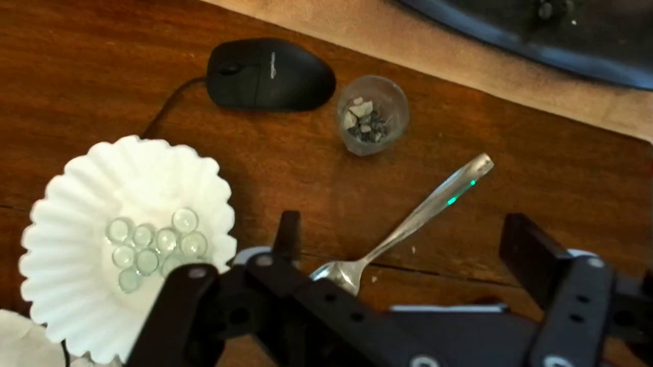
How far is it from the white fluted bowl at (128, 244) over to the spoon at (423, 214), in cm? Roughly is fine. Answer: 23 cm.
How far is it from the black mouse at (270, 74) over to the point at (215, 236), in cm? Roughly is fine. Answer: 13 cm.
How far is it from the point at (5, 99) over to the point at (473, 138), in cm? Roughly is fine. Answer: 40 cm.
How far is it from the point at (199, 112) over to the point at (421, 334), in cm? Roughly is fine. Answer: 29 cm.
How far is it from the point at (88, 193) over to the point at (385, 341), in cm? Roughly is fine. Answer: 27 cm.
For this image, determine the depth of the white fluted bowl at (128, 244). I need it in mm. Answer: 291 mm.
